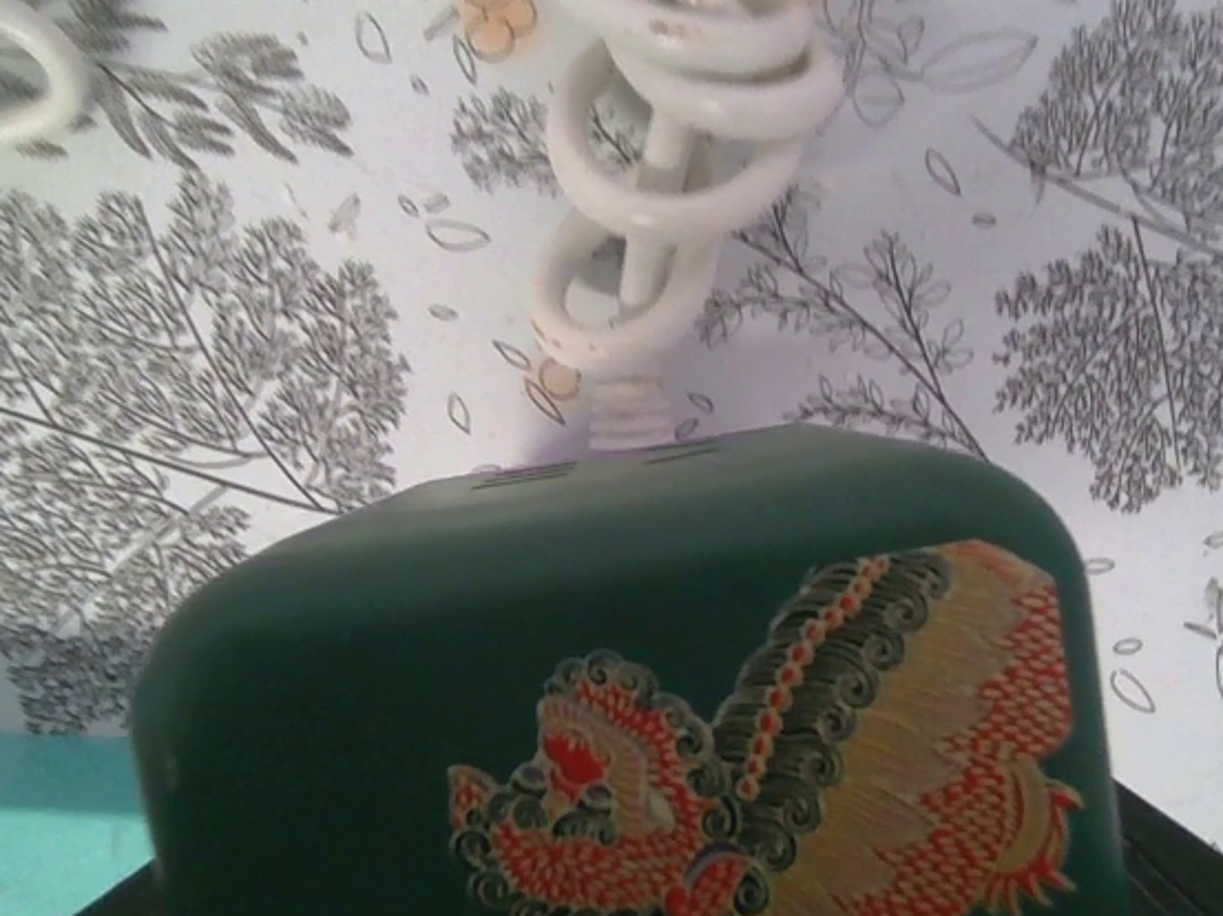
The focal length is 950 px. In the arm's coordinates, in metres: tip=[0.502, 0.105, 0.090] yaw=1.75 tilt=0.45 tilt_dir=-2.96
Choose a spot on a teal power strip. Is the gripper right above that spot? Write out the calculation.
Teal power strip: at (18, 802)
Spot straight below the gripper: (689, 799)
Error right in the image: about -0.107 m
Error up in the image: about -0.018 m
Image right, in the arm's axes = (cos(yaw), sin(yaw)) = (cos(1.75), sin(1.75)) = (-0.178, 0.984)
Image up, in the arm's axes = (-sin(yaw), cos(yaw)) = (-0.984, -0.178)
Move = error right * image right + error up * image up = -0.107 * (-0.178, 0.984) + (-0.018) * (-0.984, -0.178) = (0.037, -0.102) m
New position = tip + move = (0.502, 0.105) + (0.037, -0.102) = (0.539, 0.003) m
Distance to move = sqrt(0.037^2 + (-0.102)^2) = 0.109 m
Lined up (within 0.02 m)? 0.109 >= 0.02, so no
